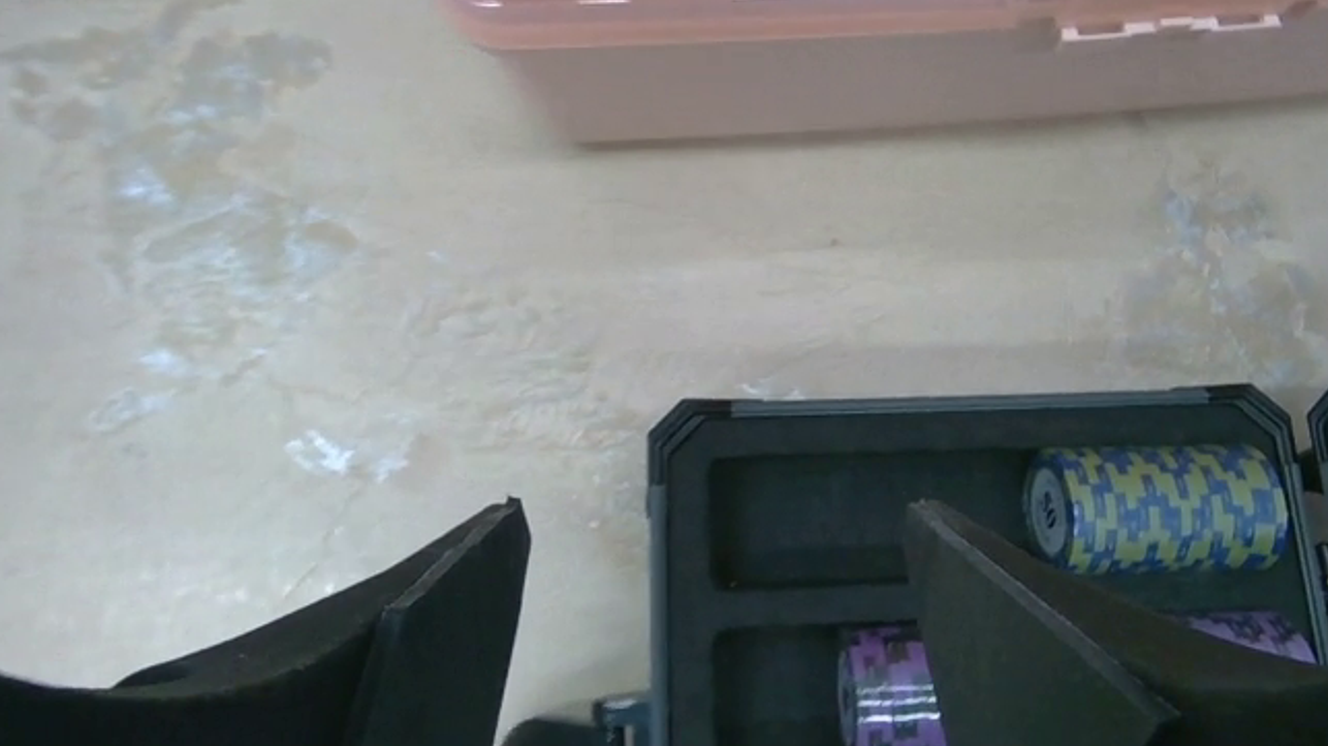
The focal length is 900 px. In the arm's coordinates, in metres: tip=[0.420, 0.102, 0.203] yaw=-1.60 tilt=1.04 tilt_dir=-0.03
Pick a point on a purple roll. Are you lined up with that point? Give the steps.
Purple roll: pixel (893, 734)
Going straight down, the gripper lands at: (716, 541)
Gap right in the image: about 0.050 m
Gap up in the image: about -0.054 m
Image right, in the arm's axes = (cos(yaw), sin(yaw)) = (cos(-1.60), sin(-1.60)) = (-0.029, -1.000)
Image up, in the arm's axes = (-sin(yaw), cos(yaw)) = (1.000, -0.029)
Move = gap right * image right + gap up * image up = 0.050 * (-0.029, -1.000) + (-0.054) * (1.000, -0.029) = (-0.055, -0.048) m
Goal = tip + move = (0.420, 0.102) + (-0.055, -0.048) = (0.365, 0.054) m
Length of the move = sqrt((-0.055)^2 + (-0.048)^2) = 0.073 m
Lined up (within 0.02 m)? 0.073 >= 0.02, so no
